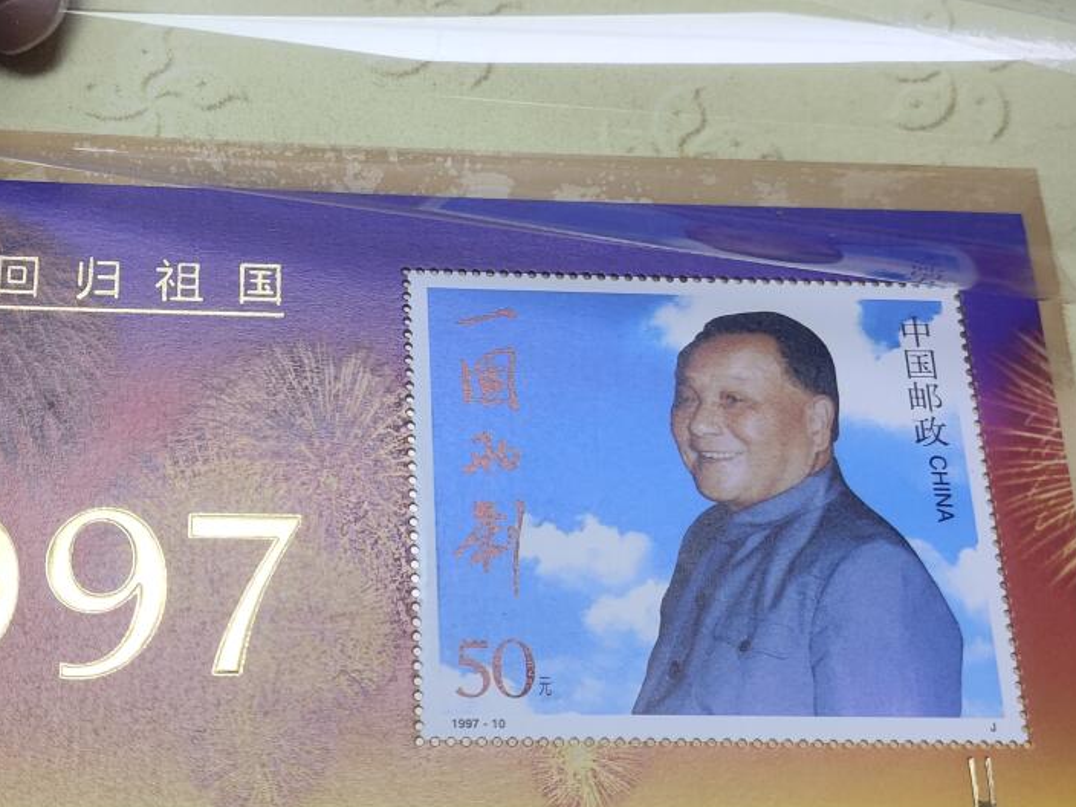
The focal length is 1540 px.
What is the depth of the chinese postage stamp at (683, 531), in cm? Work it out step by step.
Endpoints: (412, 531), (996, 531)
True span ≈ 6.0 cm
Span in pixels = 996 - 412 = 584 px
Depth = focal length × true span / span in pixels = 1540 × 6.0 / 584 = 15.8 cm
